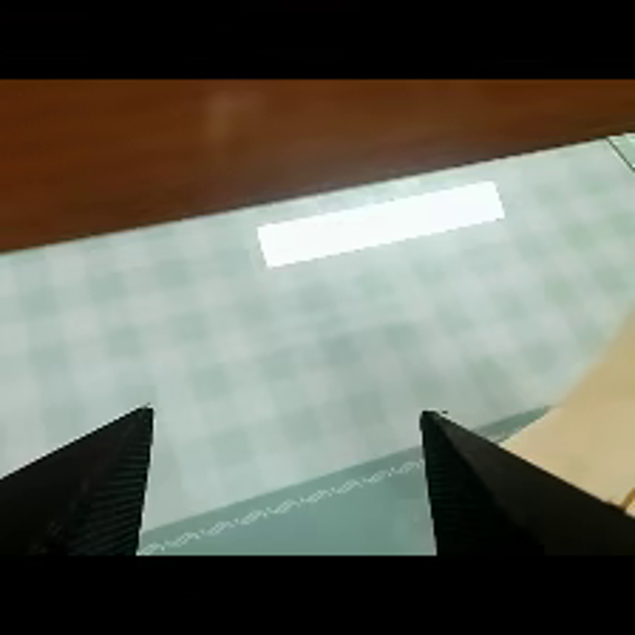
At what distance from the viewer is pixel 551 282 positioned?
86.7 centimetres

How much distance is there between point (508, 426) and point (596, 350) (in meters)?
0.166

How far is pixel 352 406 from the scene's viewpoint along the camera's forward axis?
74.5 cm

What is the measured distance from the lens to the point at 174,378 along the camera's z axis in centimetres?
73.4

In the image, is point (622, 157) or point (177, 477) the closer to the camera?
point (177, 477)

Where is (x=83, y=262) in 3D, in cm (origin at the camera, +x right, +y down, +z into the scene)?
(-24.7, -7.7, 79.4)

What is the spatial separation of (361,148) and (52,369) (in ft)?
1.661

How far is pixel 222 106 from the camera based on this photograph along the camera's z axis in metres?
0.953

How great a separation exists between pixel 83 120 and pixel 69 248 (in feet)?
0.694

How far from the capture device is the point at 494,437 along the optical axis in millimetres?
750

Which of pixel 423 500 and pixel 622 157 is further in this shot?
pixel 622 157

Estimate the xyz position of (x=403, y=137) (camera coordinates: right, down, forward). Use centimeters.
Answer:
(15.3, -27.1, 96.3)

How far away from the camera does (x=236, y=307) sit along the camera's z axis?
2.585 ft

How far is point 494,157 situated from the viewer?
966 mm

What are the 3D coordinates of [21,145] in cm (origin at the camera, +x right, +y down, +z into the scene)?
(-35.1, -23.4, 87.1)

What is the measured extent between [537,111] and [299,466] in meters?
0.673

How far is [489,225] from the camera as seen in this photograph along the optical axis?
2.954 feet

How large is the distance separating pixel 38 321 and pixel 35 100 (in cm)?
34.8

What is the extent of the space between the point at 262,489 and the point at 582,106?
2.558 ft

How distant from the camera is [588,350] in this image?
2.704 ft
